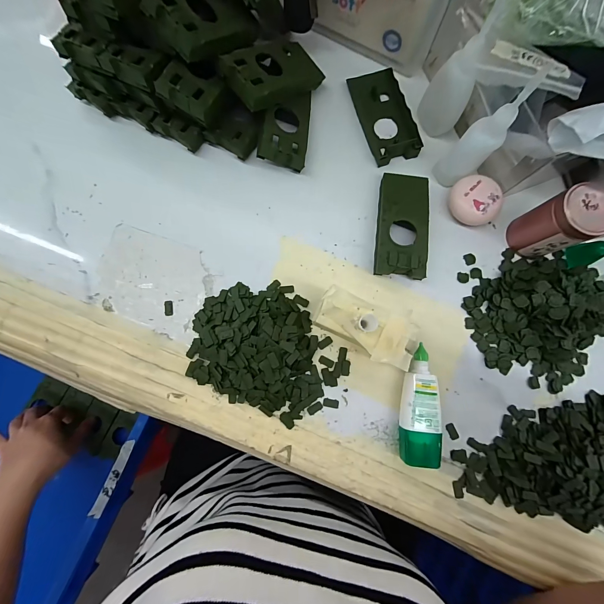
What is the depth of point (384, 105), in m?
0.286
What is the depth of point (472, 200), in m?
0.266
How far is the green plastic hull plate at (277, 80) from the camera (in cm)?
26.6
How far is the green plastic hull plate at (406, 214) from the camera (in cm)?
27.6
